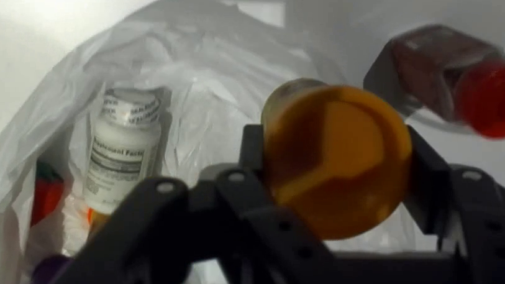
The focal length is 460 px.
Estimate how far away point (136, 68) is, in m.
0.28
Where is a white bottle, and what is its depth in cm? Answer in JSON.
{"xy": [122, 151], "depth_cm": 30.7}
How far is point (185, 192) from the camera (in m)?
0.12
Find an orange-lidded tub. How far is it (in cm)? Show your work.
Location: (343, 161)
Edges: (336, 85), (336, 239)
Size in the image = 239 - 85 = 154 px
Real size ≈ 4.9 cm
Depth = focal length · real size / size in the image = 460 · 4.9 / 154 = 14.6 cm
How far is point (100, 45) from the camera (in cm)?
26.5
